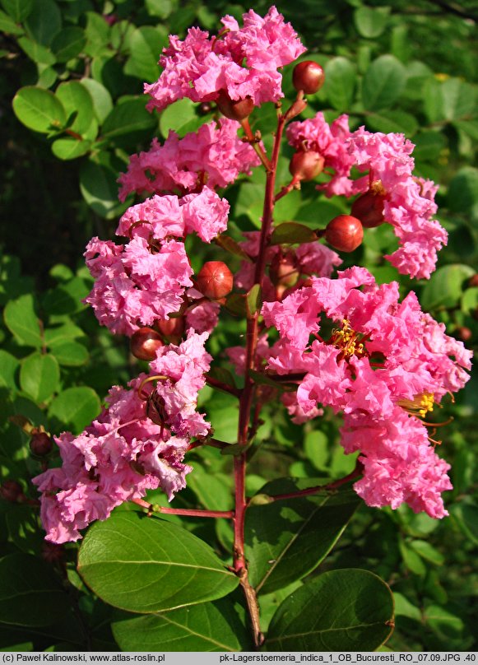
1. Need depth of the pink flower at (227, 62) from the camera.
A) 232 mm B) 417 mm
A
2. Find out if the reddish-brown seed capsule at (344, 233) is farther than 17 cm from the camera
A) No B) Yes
B
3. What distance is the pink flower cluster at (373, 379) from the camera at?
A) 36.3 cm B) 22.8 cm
B
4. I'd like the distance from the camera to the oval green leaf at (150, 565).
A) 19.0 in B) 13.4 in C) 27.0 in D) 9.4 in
D
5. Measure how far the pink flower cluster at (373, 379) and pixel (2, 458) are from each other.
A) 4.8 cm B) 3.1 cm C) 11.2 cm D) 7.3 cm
C
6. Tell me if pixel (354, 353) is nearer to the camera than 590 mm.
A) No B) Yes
B
